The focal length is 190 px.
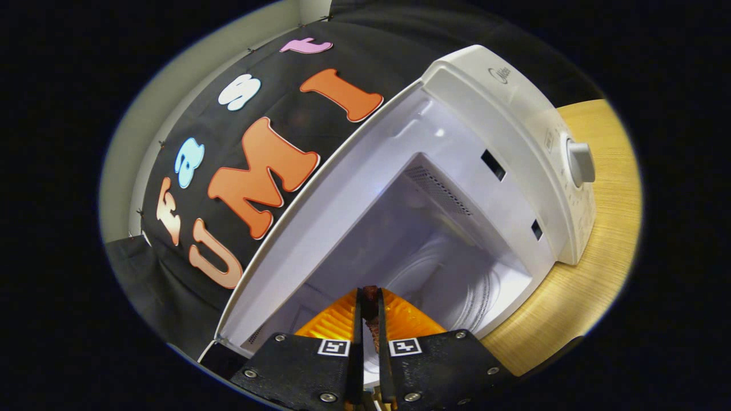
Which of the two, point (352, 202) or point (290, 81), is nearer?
point (352, 202)

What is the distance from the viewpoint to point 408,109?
2.87 inches

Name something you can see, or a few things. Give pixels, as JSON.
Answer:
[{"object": "control dial", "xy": [579, 162]}, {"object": "glass turntable", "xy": [457, 285]}]

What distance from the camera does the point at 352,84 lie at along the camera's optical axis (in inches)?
19.13

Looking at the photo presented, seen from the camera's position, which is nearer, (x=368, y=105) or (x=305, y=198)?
(x=305, y=198)

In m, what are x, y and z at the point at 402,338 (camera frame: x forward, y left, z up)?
(0.067, -0.017, -0.071)

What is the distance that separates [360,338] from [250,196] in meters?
0.583

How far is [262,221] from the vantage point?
51.6 centimetres

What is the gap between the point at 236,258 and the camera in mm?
517

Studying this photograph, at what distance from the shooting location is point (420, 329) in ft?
0.241

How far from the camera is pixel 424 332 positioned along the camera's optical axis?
71 millimetres

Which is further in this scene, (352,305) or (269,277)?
(352,305)

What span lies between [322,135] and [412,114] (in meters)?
0.498

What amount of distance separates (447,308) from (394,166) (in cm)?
20.6

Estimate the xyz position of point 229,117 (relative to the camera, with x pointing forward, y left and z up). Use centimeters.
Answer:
(46.3, 52.6, 40.2)

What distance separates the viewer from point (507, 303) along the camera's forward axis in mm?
117

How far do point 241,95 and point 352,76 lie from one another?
0.450 m

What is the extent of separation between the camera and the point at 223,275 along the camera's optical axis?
51.1 centimetres
